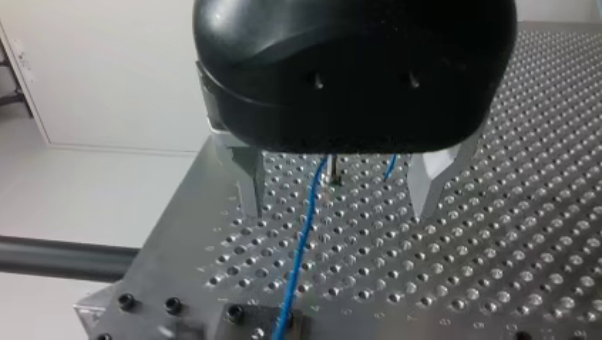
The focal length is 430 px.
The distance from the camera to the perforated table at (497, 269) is 302 millimeters.
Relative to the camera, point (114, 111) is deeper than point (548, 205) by 1234 millimeters.
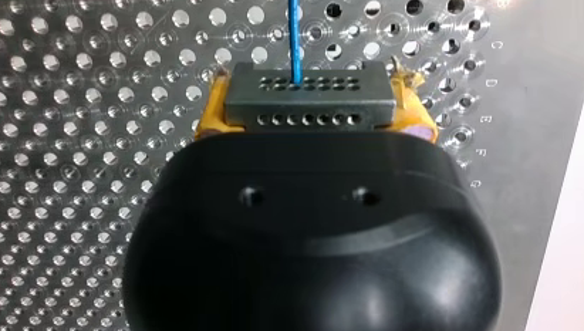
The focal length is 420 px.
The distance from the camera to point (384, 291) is 67 millimeters.
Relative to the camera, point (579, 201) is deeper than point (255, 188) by 178 millimeters.
